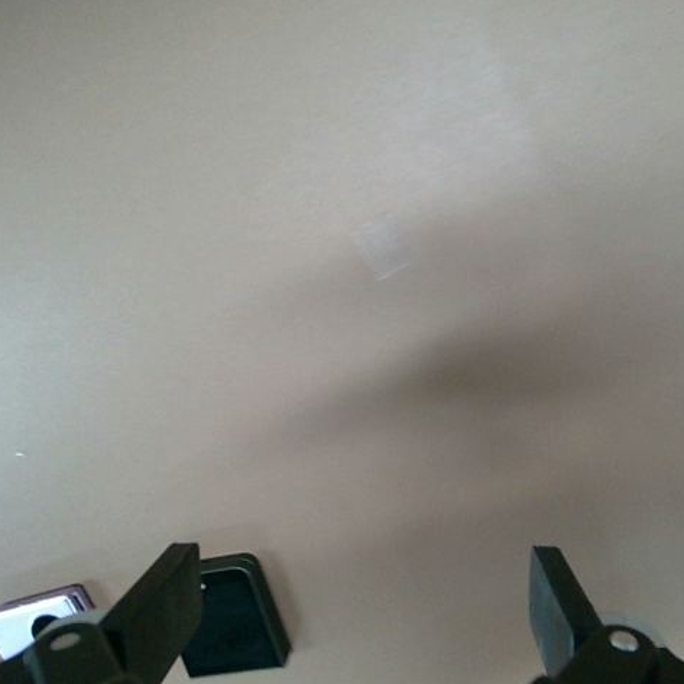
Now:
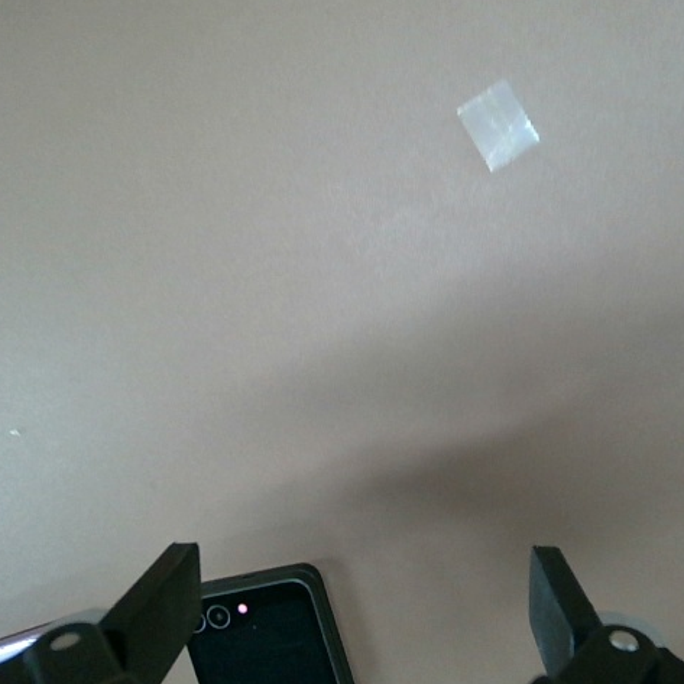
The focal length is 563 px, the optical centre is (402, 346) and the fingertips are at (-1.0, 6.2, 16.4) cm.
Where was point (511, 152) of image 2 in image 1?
[396, 270]
